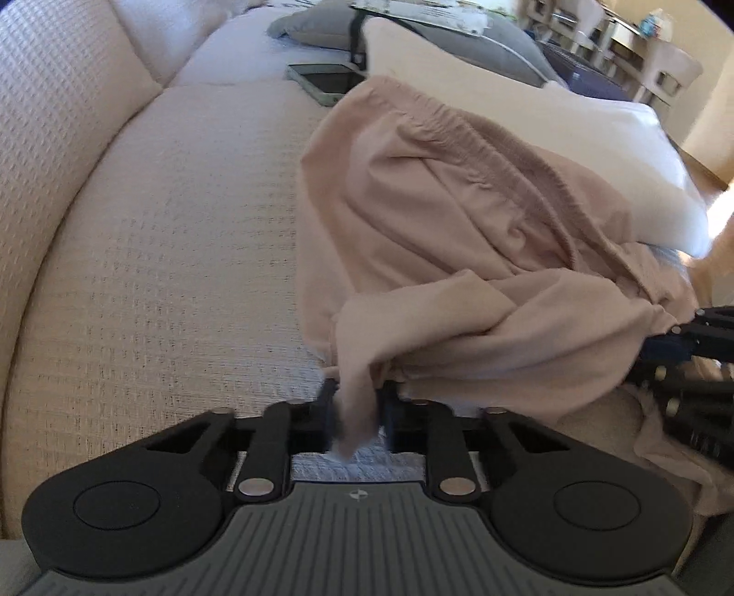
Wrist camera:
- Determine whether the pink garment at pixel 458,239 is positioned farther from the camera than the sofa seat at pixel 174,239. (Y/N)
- N
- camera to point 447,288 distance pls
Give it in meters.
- approximately 0.108 meters
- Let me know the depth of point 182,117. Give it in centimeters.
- approximately 21.4 centimeters
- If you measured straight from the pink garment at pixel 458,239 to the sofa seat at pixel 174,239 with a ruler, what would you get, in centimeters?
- approximately 14.2 centimeters
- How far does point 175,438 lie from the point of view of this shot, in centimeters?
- approximately 7.4 centimeters
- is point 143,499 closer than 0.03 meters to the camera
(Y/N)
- N
